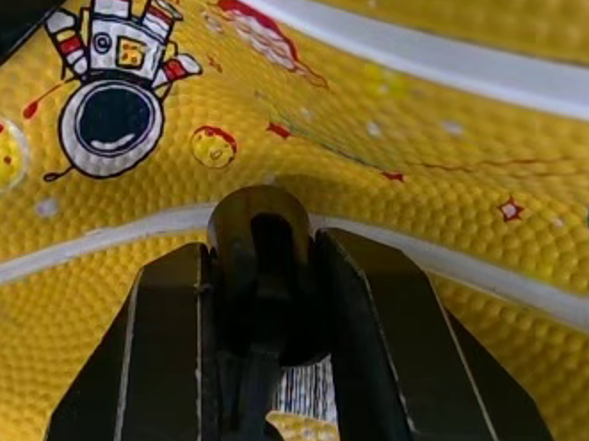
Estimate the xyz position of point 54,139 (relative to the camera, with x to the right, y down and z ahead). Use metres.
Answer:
(-0.037, -0.013, 0.103)

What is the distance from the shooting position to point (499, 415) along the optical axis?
0.218 feet

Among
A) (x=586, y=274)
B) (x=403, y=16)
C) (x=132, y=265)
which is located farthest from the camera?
(x=132, y=265)

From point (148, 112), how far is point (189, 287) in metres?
0.036

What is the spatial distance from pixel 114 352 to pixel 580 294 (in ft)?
0.196

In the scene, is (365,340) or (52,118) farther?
(52,118)

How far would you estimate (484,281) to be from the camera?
0.100 m

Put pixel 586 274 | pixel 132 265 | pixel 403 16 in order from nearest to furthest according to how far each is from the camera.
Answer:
1. pixel 403 16
2. pixel 586 274
3. pixel 132 265

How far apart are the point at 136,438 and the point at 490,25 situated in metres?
0.047

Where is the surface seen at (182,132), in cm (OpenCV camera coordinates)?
(-1.8, -1.4, 11.0)

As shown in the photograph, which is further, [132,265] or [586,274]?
[132,265]

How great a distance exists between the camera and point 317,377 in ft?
0.344

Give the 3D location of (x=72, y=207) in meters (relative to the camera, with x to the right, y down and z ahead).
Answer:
(-0.037, -0.002, 0.111)

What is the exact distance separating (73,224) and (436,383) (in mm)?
68

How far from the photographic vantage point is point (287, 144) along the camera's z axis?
0.109 meters

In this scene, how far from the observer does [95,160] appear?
0.355 feet

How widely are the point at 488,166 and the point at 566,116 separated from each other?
0.54 inches

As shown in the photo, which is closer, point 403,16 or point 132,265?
point 403,16

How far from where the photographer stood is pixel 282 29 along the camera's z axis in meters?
0.071

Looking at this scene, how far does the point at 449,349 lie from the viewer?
7.2 centimetres

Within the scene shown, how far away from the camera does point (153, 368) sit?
6.8 centimetres

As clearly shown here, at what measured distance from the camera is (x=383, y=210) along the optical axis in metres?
0.106

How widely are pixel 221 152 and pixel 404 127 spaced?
4.3 cm
